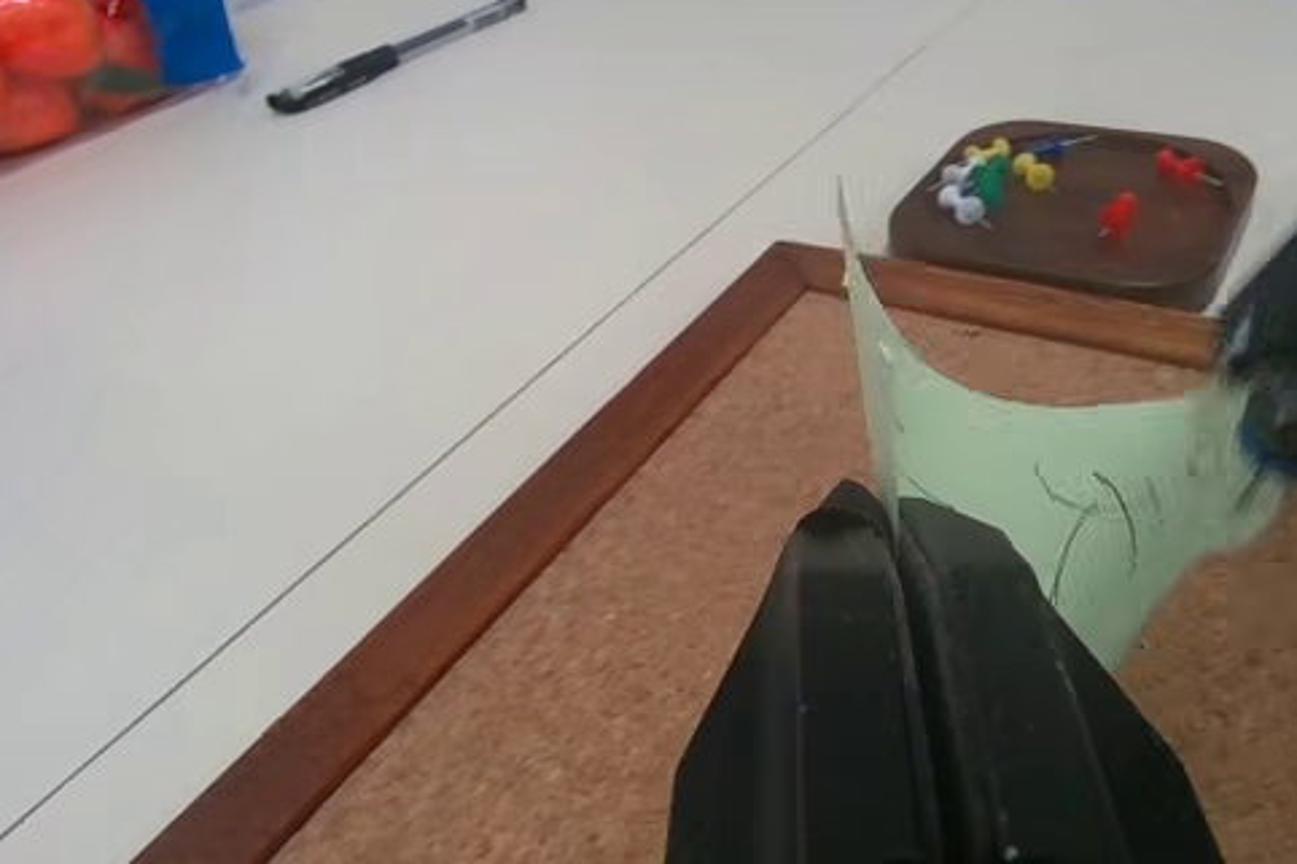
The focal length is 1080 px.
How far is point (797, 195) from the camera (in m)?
0.34
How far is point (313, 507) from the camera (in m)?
0.24
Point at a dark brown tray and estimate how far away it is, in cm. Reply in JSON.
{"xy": [1177, 251], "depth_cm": 26.3}
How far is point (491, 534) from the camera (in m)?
0.20
